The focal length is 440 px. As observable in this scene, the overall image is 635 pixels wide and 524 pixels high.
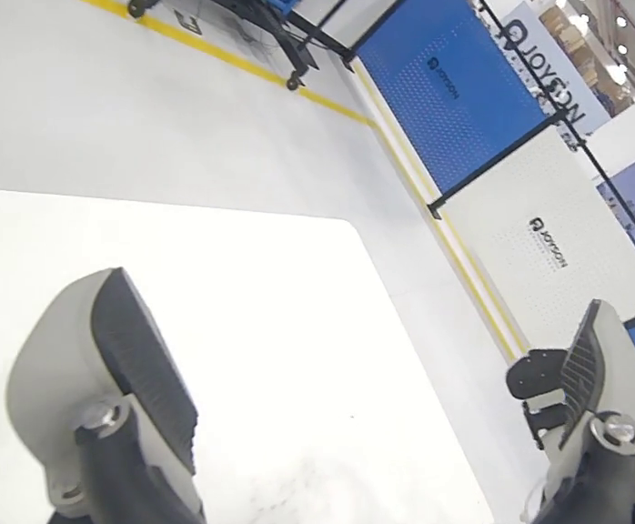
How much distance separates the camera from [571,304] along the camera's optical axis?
113.37 inches

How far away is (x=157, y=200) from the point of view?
1.503m

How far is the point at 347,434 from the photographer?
529 mm

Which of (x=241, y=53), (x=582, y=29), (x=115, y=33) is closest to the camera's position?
(x=115, y=33)

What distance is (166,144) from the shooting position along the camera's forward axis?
1.666 m

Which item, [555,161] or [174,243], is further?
[555,161]

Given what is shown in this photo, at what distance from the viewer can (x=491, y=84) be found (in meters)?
3.028

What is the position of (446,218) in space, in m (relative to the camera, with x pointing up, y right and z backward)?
(0.350, 1.030, -3.416)

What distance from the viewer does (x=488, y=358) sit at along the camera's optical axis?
9.184 feet

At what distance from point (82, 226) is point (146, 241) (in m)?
0.061

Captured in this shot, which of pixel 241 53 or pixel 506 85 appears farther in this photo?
pixel 506 85

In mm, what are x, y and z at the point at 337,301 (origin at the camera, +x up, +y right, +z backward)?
(-60, 32, -665)

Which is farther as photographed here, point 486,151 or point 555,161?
point 486,151

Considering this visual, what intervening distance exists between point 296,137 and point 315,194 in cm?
37.1

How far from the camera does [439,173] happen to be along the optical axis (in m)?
3.366

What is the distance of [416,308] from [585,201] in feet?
4.839

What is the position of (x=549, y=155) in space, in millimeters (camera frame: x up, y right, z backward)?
(750, 1604, -2856)

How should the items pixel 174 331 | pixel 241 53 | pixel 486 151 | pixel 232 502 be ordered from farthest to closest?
pixel 486 151
pixel 241 53
pixel 174 331
pixel 232 502

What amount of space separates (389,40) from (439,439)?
3.432 meters

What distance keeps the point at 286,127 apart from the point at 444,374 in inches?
62.04

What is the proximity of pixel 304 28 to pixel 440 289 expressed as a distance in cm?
203.5

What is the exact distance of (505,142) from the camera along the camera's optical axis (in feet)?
9.927

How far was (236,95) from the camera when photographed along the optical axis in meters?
2.191
